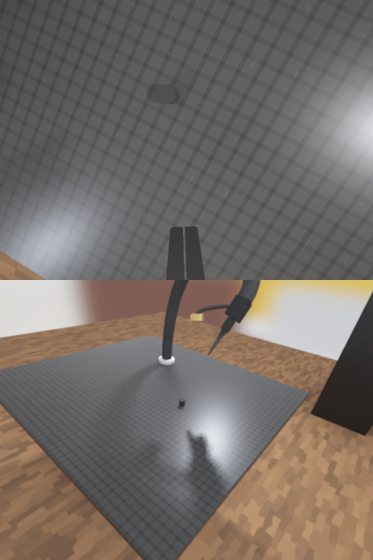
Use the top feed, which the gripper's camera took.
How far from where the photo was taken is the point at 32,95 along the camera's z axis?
0.35m

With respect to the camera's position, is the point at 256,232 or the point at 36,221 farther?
the point at 36,221

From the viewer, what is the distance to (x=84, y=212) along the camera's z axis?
36.2 cm

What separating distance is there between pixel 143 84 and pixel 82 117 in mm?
104

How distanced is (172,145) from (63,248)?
251 millimetres

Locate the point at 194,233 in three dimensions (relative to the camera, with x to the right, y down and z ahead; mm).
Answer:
(3, 43, 107)

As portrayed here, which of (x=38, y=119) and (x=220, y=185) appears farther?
(x=38, y=119)

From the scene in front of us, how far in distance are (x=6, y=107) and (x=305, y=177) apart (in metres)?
0.45

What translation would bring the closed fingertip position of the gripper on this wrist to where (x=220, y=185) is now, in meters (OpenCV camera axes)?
(0.048, 0.018, 0.208)

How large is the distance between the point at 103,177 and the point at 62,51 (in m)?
0.19

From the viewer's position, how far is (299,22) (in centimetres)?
27.9

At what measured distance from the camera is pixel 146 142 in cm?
33.1

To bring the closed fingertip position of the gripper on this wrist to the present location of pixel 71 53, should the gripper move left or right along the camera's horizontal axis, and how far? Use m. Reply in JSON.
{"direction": "left", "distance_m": 0.162}

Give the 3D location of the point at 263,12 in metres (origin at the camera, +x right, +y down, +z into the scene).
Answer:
(0.094, -0.155, 0.284)

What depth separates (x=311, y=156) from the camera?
0.30 meters

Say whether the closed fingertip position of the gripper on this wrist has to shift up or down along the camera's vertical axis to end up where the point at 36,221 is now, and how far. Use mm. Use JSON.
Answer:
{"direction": "down", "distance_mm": 88}

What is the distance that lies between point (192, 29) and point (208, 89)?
0.258 feet

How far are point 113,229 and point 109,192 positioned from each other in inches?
2.30

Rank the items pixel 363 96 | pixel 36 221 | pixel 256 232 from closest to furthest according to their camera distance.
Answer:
1. pixel 363 96
2. pixel 256 232
3. pixel 36 221

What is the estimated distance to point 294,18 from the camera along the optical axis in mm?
280

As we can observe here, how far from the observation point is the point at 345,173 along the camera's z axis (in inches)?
11.54

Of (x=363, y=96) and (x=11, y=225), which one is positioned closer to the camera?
(x=363, y=96)

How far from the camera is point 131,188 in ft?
1.13

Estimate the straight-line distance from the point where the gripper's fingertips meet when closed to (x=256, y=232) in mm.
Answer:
245

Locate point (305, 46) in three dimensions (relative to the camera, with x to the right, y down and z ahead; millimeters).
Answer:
(144, -113, 282)

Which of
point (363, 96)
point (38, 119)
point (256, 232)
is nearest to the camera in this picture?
point (363, 96)

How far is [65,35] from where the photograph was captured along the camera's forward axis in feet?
1.08
